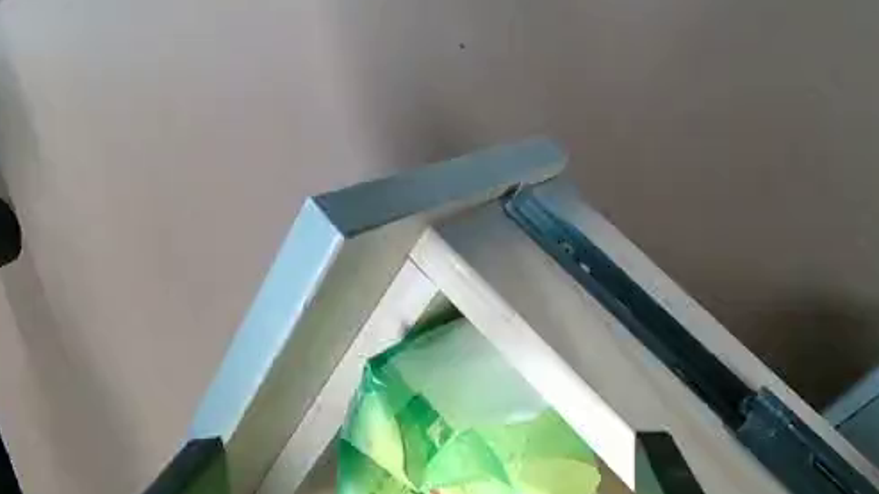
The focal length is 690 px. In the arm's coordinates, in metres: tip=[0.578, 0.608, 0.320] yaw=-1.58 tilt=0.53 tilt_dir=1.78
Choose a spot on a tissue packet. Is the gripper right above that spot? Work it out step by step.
Tissue packet: pixel (448, 480)
Where the gripper would land: (556, 333)
Gap right in the image ≈ -0.026 m
Gap up in the image ≈ -0.046 m
Image right, in the arm's axes = (cos(yaw), sin(yaw)) = (cos(-1.58), sin(-1.58)) = (-0.009, -1.000)
Image up, in the arm's axes = (-sin(yaw), cos(yaw)) = (1.000, -0.009)
Move = gap right · image right + gap up · image up = -0.026 · (-0.009, -1.000) + (-0.046) · (1.000, -0.009) = (-0.046, 0.026) m
Target = tip + move = (0.578, 0.608) + (-0.046, 0.026) = (0.532, 0.634) m
Distance to move = √((-0.046)² + 0.026²) = 0.053 m
Lined up (within 0.02 m)? 0.053 ≥ 0.02, so no
